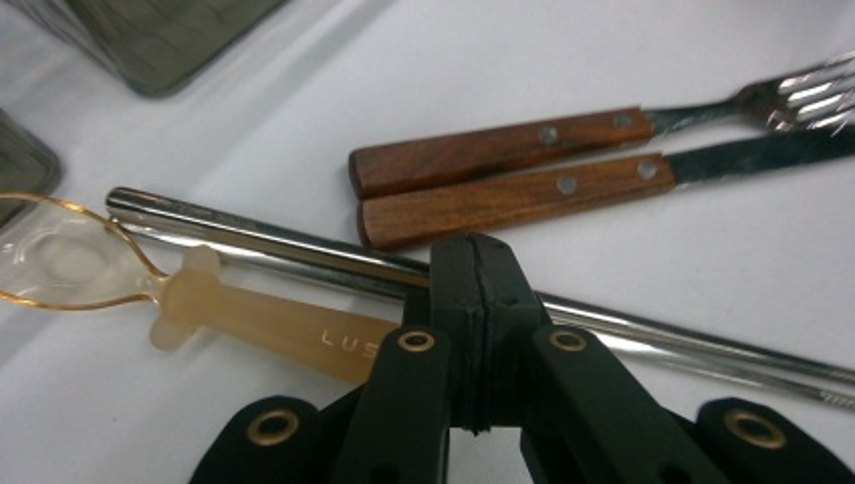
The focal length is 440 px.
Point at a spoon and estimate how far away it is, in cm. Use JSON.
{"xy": [75, 267], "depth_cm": 12.1}
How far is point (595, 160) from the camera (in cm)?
14.5
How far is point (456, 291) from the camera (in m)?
0.08
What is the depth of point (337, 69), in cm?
15.5
